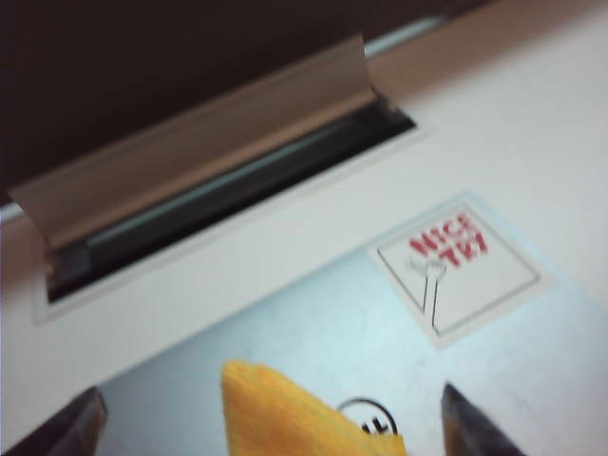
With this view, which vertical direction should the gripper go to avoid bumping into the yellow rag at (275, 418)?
Up.
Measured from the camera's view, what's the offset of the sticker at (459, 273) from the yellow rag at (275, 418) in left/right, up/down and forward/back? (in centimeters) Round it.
Right by 11 cm, up by 5 cm and forward by 10 cm.
